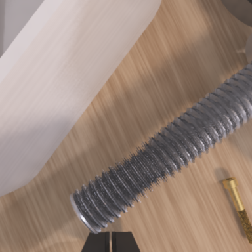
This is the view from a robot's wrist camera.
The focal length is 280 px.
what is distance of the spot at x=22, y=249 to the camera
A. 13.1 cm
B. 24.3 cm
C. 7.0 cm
A
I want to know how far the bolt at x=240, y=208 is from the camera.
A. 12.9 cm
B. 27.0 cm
A
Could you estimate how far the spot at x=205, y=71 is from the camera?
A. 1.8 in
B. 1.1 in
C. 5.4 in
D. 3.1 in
C
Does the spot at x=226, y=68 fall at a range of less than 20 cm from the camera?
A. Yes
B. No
A
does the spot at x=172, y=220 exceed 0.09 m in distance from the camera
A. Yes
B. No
A
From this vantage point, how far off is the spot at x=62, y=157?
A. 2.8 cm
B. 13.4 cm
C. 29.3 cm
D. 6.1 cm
B
